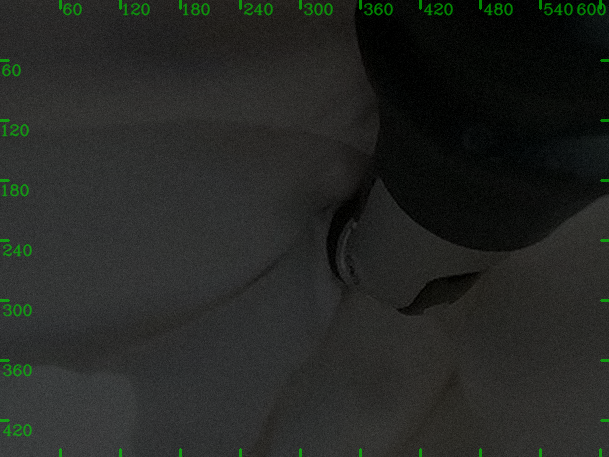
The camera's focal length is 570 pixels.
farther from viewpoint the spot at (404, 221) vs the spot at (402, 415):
The spot at (402, 415)
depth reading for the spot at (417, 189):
2.9 in
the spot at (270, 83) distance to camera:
2.8 in
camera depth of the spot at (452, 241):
3.0 in
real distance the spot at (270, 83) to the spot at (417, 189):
0.9 in
